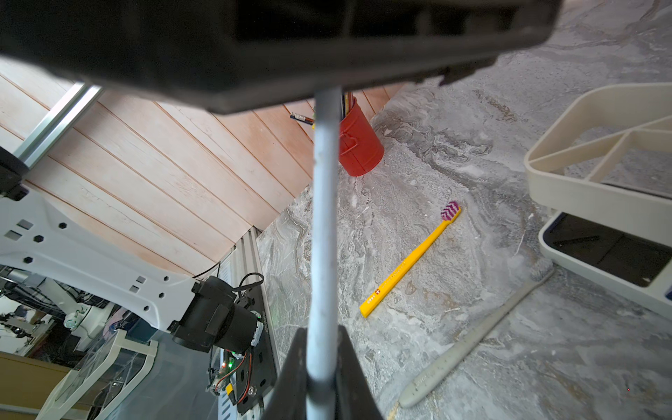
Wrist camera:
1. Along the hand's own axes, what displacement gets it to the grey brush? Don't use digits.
Eleven centimetres right, then fourteen centimetres down, then seven centimetres forward.
